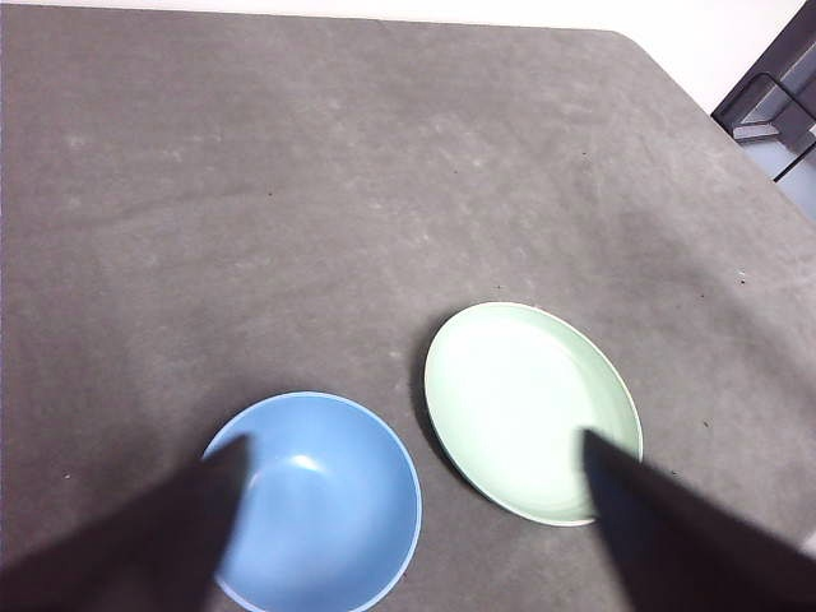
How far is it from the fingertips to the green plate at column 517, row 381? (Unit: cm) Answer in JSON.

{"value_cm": 40.0}

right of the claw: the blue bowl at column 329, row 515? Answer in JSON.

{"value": false}

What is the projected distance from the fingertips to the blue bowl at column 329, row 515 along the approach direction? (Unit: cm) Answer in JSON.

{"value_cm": 20.9}

